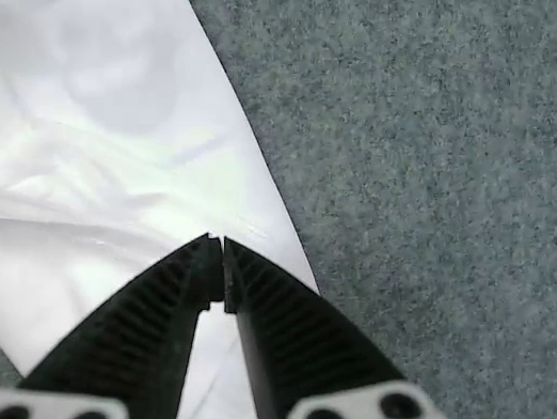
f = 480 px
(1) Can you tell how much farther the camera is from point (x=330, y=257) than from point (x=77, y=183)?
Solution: 3.7 centimetres
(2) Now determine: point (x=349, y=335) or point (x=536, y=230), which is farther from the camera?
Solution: point (x=536, y=230)
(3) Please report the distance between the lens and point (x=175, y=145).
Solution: 20.2 centimetres
